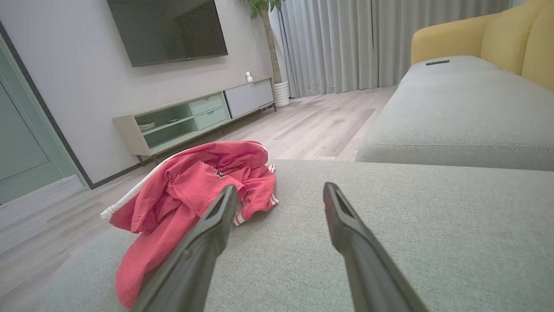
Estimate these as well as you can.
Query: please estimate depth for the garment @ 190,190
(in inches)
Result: 11.5 inches.
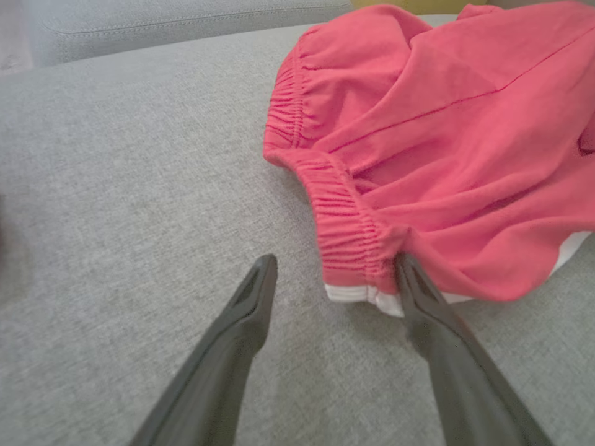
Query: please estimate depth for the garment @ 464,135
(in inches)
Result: 5.7 inches.
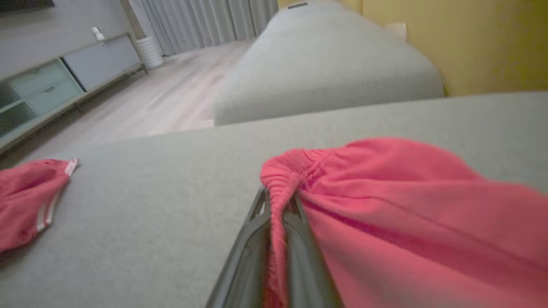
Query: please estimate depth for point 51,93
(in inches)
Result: 63.3 inches.
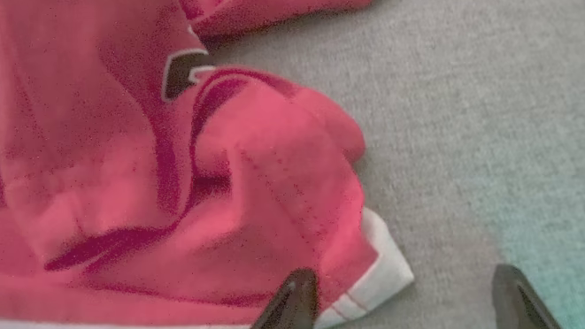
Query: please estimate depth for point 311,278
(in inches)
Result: 3.9 inches.
